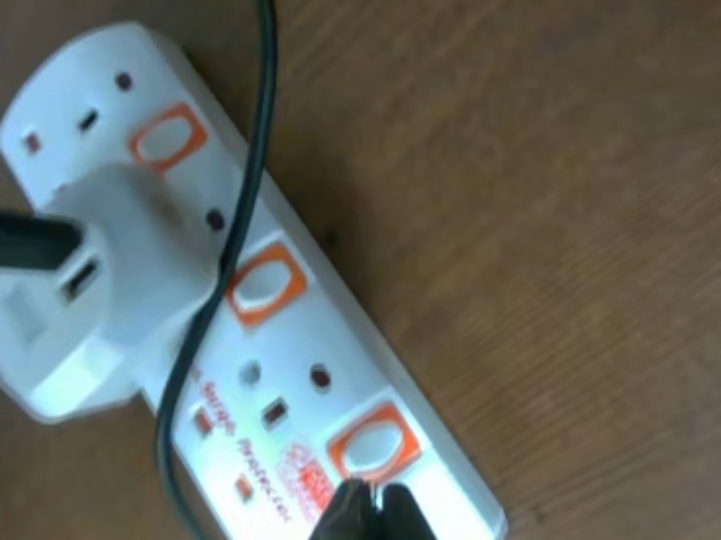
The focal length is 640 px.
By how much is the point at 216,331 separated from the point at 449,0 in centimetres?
11.8

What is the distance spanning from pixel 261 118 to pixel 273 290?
0.057 m

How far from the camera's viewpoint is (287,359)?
0.584 ft

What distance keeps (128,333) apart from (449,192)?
0.096 metres

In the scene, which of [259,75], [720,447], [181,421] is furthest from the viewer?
[259,75]

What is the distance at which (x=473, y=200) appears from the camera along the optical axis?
182mm

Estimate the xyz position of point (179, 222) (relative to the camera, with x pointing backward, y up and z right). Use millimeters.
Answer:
(-170, 13, -48)

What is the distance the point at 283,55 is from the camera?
20.7 centimetres

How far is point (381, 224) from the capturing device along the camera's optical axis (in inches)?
7.60

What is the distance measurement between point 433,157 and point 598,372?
7.6 centimetres

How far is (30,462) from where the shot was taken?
24.9 centimetres

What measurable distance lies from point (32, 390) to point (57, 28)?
149 millimetres

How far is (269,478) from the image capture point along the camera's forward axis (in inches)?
7.06

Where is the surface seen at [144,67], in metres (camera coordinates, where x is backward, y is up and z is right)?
(-0.199, 0.063, -0.067)

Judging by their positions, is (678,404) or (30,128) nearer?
(678,404)

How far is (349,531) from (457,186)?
0.415 ft

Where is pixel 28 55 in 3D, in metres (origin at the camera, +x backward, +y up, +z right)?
(-0.250, 0.083, -0.129)

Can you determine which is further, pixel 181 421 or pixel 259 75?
pixel 259 75

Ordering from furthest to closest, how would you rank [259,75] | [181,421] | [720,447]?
[259,75] → [181,421] → [720,447]

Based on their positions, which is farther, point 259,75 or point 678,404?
point 259,75

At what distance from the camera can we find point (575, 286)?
17.1 centimetres

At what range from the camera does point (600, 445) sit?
16.8 centimetres

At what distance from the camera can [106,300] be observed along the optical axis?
0.512 ft
